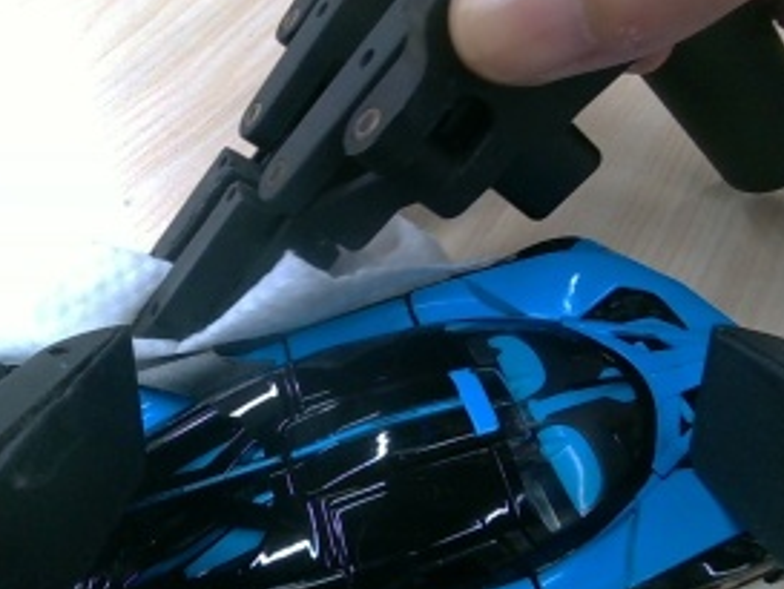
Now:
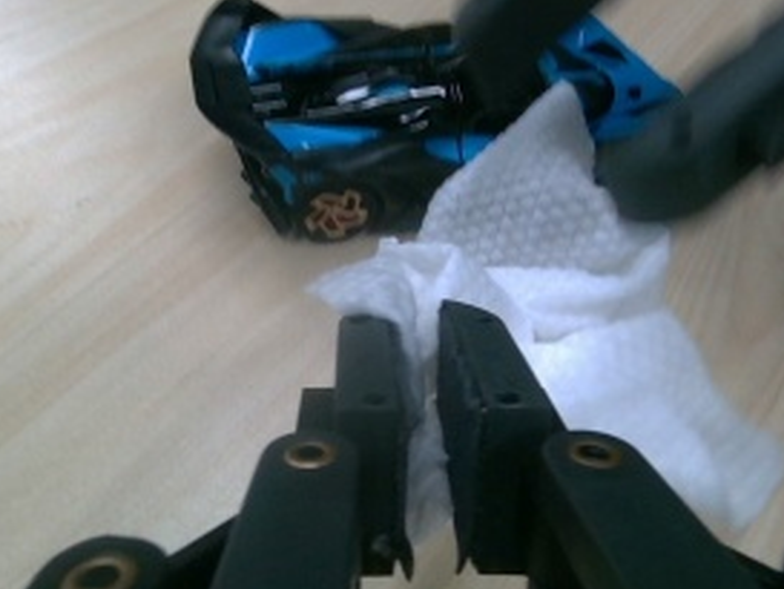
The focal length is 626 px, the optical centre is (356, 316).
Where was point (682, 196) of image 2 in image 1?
moved
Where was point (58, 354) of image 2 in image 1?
out of view
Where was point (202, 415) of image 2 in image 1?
out of view
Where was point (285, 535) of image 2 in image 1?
on the gripper
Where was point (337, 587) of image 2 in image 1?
on the gripper
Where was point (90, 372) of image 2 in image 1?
out of view
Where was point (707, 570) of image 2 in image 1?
on the gripper
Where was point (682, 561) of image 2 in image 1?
on the gripper
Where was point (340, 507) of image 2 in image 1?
on the gripper
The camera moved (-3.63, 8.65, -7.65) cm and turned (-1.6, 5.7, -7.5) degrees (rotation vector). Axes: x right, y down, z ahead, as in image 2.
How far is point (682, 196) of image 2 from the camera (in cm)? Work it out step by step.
In image 1: it moved, so can't triangulate
Depth by eye ≈ 10.2 cm
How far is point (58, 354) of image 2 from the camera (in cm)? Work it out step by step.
In image 1: out of view, so can't triangulate
Depth by eye ≈ 14.5 cm
